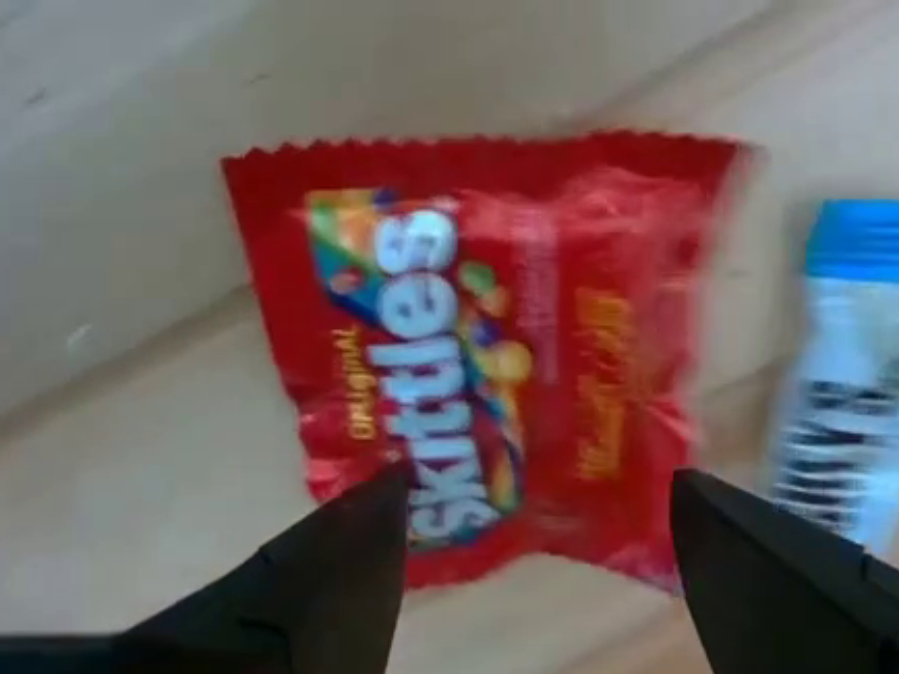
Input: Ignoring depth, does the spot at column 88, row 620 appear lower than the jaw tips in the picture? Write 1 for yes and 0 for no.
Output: 1.
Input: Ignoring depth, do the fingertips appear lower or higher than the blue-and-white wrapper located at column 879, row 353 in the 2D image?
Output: The fingertips are lower in the 2D image.
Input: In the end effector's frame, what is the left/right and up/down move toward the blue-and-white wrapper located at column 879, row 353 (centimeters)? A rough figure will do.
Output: Move the gripper 6cm right and 2cm up.
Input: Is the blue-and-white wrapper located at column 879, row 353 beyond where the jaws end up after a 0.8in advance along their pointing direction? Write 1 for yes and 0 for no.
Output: 0
